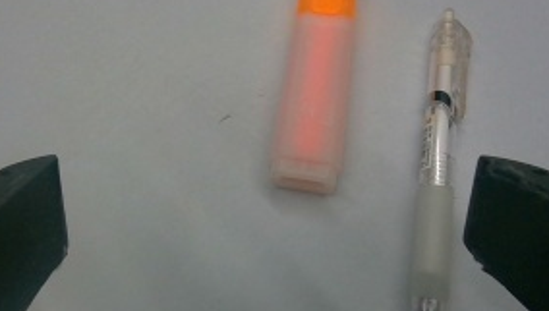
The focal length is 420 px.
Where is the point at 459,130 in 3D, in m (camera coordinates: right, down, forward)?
(0.072, -0.010, 0.174)

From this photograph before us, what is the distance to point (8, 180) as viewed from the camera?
0.234ft

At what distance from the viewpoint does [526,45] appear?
197mm

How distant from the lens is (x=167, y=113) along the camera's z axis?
0.175 m

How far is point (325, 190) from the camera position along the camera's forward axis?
15.4 cm

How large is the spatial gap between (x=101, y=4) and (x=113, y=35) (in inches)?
1.02

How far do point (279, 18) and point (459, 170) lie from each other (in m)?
0.106

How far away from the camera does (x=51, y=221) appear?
0.264ft

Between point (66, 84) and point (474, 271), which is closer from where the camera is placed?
point (474, 271)

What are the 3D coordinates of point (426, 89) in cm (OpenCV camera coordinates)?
(6.3, -2.8, 18.4)

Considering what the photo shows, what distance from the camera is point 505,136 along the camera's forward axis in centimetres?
17.2

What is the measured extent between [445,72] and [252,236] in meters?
0.102

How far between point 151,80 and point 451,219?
0.432 ft

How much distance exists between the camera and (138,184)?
0.157 metres

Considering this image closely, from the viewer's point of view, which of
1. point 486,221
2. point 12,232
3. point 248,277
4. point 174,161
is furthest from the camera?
point 174,161

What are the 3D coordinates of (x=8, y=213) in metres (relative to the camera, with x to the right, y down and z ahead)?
(-0.045, 0.010, 0.066)

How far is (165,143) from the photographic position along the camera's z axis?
0.167 meters

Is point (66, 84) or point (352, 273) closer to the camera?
point (352, 273)

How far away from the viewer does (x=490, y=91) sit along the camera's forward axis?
0.183 meters

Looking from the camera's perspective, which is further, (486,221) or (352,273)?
(352,273)

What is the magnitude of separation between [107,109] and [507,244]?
151 mm

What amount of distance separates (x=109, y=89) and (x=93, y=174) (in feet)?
0.141

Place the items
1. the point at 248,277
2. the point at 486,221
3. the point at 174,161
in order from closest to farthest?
the point at 486,221 → the point at 248,277 → the point at 174,161
